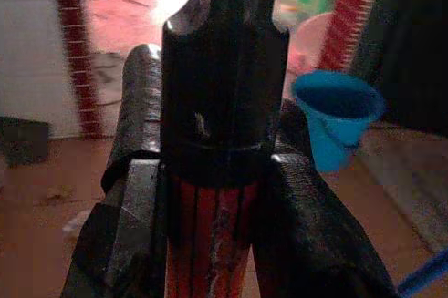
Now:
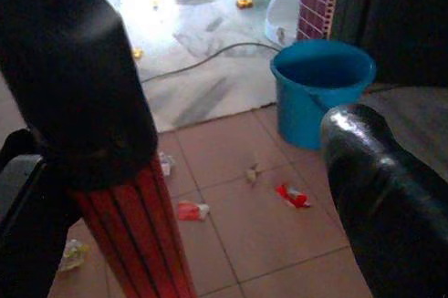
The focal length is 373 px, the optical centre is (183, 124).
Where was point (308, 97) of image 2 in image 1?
[319, 122]
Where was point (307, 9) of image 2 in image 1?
[330, 42]
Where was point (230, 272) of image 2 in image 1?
hidden
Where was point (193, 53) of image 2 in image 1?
hidden
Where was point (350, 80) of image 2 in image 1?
[359, 114]
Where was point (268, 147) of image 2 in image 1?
hidden
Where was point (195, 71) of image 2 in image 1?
hidden
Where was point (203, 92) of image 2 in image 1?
hidden
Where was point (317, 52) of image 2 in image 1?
[333, 83]
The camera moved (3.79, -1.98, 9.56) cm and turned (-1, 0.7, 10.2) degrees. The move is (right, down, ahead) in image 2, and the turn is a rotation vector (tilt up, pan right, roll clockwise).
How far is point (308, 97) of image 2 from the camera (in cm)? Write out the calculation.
Same point in image 1: (319, 122)
Lens distortion: small
Without the rotation = (319, 122) rotated by (1, -0.7, -10.2) degrees = (311, 92)
Parallax in y = 92 - 97 = -5 px, too small to triangulate
Estimated depth: about 95.0 cm
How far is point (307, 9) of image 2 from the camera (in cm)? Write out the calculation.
Same point in image 1: (330, 42)
Lens distortion: small
Without the rotation = (330, 42) rotated by (1, -0.7, -10.2) degrees = (308, 11)
Parallax in y = 11 - 9 = 2 px, too small to triangulate
Estimated depth: about 126.0 cm
